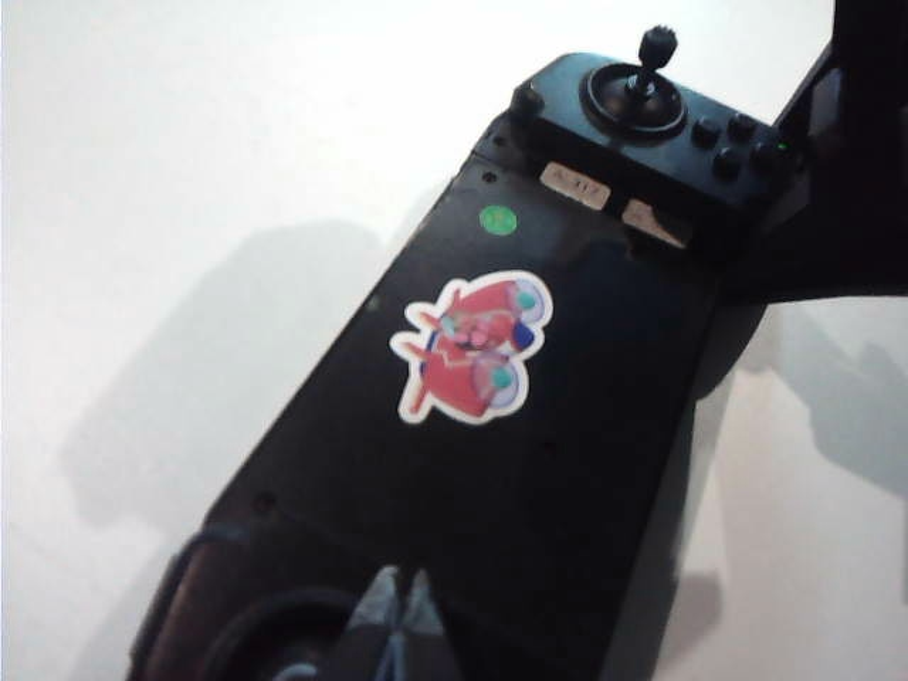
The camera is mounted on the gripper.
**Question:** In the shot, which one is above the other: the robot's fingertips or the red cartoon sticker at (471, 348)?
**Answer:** the red cartoon sticker at (471, 348)

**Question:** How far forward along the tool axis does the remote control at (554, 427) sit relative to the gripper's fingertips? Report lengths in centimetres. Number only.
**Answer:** 5.1

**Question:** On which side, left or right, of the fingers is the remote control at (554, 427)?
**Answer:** right

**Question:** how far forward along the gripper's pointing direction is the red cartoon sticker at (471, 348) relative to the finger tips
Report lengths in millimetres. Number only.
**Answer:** 66

